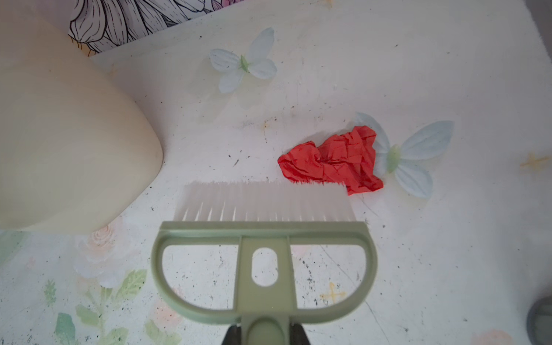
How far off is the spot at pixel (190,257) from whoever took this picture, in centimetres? It's about 29.9 cm away.
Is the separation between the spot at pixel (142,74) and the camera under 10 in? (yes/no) No
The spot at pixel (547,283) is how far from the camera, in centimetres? I'd say 21.9 cm.
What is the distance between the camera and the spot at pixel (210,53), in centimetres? Its depth is about 39.9 cm.
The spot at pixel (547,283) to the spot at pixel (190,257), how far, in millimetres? Somewhere around 354 mm.
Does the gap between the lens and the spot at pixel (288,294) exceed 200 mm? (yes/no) No
